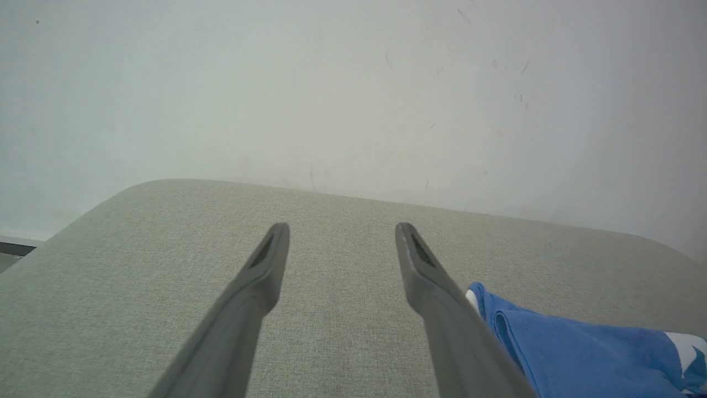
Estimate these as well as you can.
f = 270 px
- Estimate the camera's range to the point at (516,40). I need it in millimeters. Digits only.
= 477
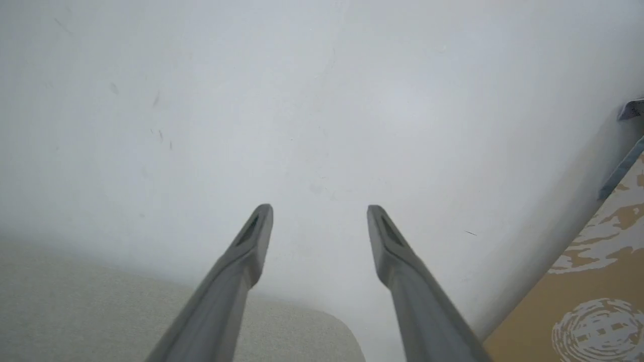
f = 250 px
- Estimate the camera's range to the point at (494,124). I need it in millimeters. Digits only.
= 470
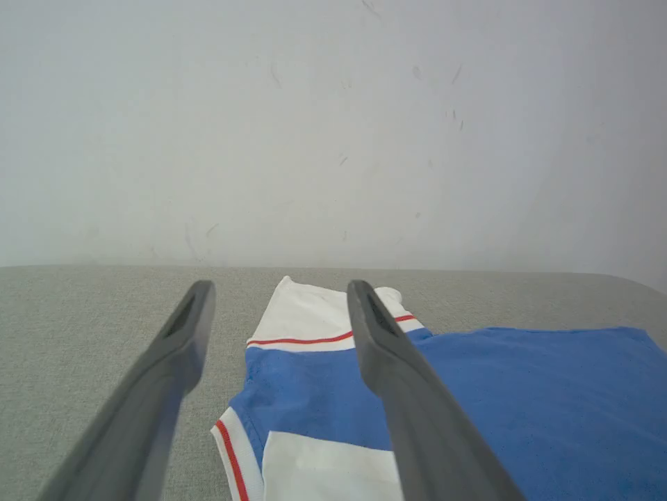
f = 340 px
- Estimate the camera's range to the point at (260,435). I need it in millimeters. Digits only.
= 215
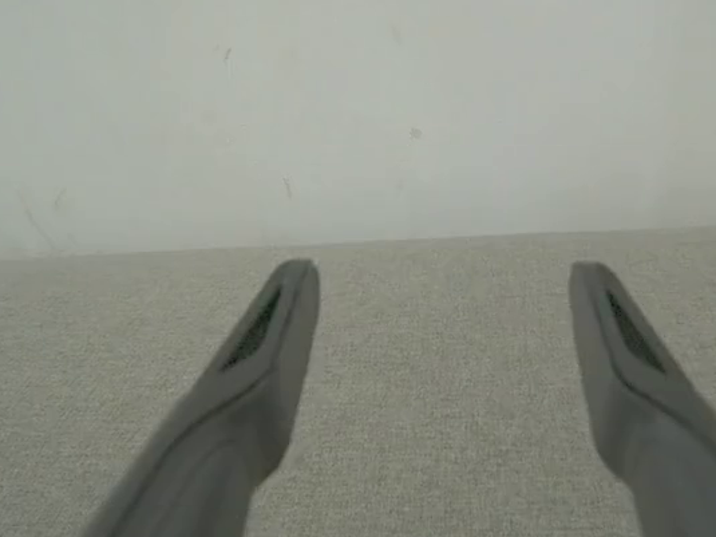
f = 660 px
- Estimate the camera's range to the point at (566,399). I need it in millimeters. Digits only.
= 303
